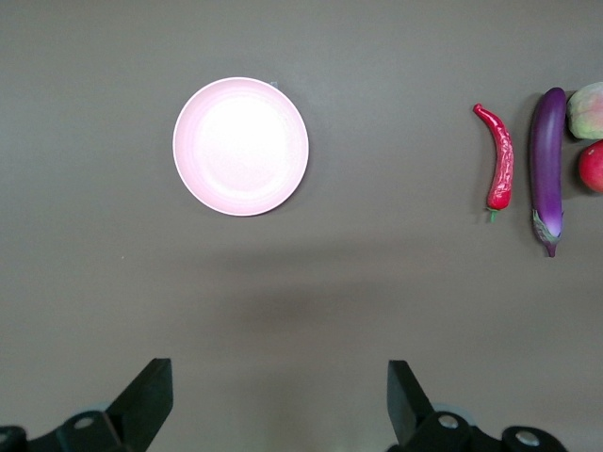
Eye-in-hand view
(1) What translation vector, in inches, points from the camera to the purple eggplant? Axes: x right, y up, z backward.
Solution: (13.6, 6.0, -20.2)
